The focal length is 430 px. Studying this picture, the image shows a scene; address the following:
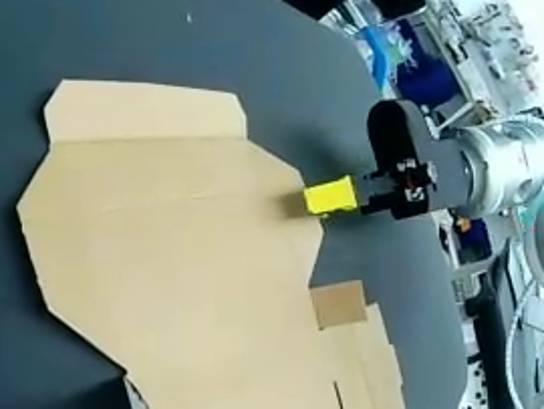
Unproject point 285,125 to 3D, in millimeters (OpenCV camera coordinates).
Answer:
(16, -81, 435)

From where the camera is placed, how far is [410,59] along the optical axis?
13.832ft

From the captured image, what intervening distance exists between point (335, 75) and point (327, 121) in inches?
5.76

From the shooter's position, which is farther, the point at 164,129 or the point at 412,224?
the point at 412,224

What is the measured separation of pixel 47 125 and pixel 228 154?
15.3cm

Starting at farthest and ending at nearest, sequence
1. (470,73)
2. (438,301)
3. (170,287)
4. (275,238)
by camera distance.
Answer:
(470,73) > (438,301) > (275,238) > (170,287)

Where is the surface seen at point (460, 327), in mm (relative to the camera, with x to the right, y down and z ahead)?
(364, 204, 721)

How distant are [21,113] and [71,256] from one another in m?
0.09

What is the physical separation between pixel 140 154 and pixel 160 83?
3.05 inches

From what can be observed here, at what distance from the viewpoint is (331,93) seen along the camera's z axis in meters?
0.58

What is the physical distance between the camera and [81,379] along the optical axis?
0.18m

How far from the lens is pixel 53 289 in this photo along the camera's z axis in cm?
18.1

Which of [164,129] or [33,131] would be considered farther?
[164,129]

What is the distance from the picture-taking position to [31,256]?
0.19 metres

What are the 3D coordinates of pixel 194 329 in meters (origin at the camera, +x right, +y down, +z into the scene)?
(-0.046, 0.076, 0.248)

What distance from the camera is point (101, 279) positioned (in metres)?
0.21

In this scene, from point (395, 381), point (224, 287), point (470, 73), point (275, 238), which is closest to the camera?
point (224, 287)

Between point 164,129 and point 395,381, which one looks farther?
point 395,381

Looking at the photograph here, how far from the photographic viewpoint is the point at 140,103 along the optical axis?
0.908 feet

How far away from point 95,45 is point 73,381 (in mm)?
235

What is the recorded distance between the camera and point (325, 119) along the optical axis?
1.720 feet

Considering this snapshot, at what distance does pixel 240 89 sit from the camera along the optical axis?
0.40 m

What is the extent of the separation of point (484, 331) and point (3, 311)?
4.531ft
